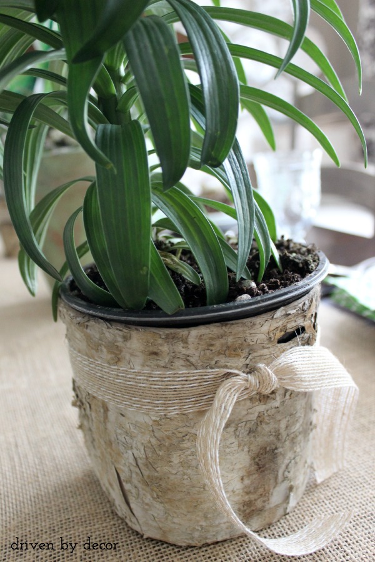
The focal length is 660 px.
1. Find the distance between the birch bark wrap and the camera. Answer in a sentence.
The distance between the camera and the birch bark wrap comes out to 38.0 centimeters.
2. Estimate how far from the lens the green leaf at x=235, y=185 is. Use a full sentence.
The image puts the green leaf at x=235, y=185 at a depth of 36.7 centimeters.
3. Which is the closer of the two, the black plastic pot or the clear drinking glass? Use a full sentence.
Depth-wise, of the black plastic pot and the clear drinking glass, the nearer is the black plastic pot.
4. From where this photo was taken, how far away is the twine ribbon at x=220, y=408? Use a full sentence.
Looking through the camera, the twine ribbon at x=220, y=408 is about 38.0 centimeters away.
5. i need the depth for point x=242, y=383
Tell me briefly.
The camera is separated from point x=242, y=383 by 38.3 centimeters.
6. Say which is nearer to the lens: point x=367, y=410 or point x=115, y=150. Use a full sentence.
Comparing point x=367, y=410 and point x=115, y=150, the smaller distance from the camera belongs to point x=115, y=150.
